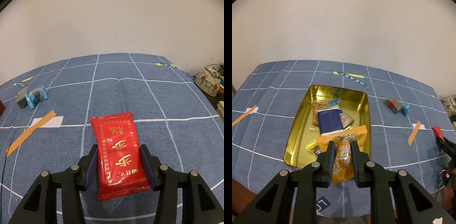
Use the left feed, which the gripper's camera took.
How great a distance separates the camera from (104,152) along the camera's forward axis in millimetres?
108

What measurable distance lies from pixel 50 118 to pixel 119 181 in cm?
15.1

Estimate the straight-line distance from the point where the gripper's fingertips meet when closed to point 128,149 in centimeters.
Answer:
1.8

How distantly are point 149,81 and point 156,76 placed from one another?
0.142ft

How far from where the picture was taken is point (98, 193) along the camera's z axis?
0.275 feet

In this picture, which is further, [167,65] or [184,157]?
[167,65]

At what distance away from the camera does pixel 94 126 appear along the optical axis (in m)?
0.134

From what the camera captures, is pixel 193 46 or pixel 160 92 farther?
pixel 193 46

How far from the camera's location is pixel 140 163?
9.8cm

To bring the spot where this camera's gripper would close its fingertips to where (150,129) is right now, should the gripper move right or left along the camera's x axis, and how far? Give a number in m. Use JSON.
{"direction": "right", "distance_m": 0.044}

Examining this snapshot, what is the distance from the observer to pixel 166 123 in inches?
5.81

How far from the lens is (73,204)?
0.129ft

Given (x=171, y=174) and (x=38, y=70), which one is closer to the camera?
(x=171, y=174)

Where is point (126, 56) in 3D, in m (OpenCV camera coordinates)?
(0.055, -0.220, 0.373)

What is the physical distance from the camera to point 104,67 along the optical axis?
0.298 meters

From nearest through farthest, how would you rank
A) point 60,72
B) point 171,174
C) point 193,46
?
point 171,174 < point 60,72 < point 193,46

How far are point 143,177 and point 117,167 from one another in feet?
0.095

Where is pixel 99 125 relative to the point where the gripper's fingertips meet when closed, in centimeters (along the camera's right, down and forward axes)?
(-2.5, -2.7, 0.7)

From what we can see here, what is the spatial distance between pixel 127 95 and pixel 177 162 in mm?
143

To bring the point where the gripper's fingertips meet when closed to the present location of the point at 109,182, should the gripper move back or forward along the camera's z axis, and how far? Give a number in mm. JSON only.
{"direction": "back", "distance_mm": 39}

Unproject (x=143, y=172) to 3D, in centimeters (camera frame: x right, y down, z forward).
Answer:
(3.2, 6.2, 9.2)

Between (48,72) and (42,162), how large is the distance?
0.346 metres

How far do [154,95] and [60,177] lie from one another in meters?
0.201

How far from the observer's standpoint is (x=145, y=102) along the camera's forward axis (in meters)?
0.182

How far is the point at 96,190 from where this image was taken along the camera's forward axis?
0.090m

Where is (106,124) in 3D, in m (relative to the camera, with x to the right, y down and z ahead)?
(-0.007, 0.016, 0.134)

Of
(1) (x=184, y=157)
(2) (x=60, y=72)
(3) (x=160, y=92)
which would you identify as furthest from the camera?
(2) (x=60, y=72)
